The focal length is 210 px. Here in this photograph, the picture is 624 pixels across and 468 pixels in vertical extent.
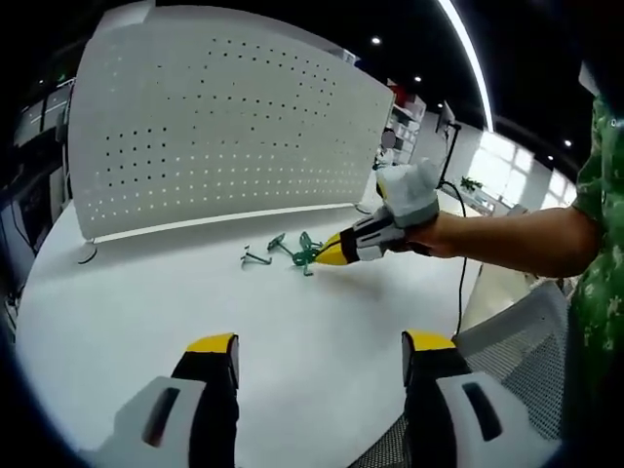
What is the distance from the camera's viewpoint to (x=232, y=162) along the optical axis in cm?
32.6

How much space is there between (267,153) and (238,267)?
218 millimetres

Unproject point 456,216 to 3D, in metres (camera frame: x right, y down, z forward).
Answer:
(0.196, -0.030, 0.240)

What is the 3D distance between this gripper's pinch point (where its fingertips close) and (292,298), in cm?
13.8

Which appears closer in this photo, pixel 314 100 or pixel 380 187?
pixel 380 187

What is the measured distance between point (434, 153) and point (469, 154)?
1.16 m

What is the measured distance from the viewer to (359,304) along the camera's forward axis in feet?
0.89

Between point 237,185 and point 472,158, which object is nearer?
point 237,185

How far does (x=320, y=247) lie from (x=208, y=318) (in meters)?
0.23

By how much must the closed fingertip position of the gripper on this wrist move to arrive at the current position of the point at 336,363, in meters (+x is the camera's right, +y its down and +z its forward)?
(0.024, 0.081, 0.065)

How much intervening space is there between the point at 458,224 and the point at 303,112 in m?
0.34

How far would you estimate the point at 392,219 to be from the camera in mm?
267

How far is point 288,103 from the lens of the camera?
12.64 inches

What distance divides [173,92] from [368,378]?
45.4 centimetres

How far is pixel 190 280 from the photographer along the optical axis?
233 millimetres

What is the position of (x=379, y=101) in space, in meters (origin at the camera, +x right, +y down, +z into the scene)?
(0.166, -0.360, 0.438)

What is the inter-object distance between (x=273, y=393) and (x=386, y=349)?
14.1 centimetres

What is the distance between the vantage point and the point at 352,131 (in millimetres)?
448

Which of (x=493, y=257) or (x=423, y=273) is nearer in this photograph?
(x=493, y=257)

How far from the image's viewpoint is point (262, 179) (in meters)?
0.39

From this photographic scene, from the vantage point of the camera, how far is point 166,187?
26.9 cm

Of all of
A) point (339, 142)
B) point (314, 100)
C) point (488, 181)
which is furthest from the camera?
point (488, 181)

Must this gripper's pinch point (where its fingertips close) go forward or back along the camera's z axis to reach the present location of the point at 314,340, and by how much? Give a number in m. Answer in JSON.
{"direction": "forward", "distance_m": 0.085}

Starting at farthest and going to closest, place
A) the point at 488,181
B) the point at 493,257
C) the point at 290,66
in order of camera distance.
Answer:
1. the point at 488,181
2. the point at 290,66
3. the point at 493,257

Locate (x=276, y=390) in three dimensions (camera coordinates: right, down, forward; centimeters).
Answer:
(-3.7, 14.0, 15.0)

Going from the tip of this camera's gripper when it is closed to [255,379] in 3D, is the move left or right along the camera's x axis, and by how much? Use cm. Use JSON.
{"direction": "left", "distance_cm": 5.4}

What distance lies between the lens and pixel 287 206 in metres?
0.46
